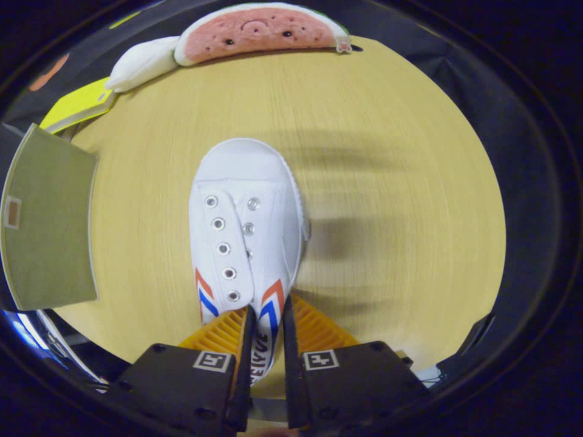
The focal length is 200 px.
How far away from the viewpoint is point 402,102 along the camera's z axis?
0.495ft

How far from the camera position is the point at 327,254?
133mm

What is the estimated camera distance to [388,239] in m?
0.133

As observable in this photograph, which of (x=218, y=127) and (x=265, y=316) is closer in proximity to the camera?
(x=265, y=316)

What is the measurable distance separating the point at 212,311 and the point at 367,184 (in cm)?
15.2

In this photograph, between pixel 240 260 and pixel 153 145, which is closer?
pixel 240 260

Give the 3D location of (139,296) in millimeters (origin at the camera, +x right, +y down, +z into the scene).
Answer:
(-144, 87, 130)

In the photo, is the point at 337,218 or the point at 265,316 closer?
the point at 265,316

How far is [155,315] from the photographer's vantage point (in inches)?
5.03

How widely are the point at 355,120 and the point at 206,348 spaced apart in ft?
0.710

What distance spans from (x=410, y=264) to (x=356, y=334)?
76 millimetres

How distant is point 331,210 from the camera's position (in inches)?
5.36

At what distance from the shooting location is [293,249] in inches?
4.75

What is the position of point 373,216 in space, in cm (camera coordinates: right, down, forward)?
(6.1, -0.2, 13.5)

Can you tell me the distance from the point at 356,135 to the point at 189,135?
0.486 feet

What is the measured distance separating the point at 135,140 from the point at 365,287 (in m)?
0.280

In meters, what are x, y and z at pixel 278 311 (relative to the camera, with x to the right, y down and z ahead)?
(-0.007, 0.068, 0.112)

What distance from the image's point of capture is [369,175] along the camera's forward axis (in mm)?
139

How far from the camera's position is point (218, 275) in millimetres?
111

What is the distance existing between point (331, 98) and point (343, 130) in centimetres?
4.8

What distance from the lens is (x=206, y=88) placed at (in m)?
0.156
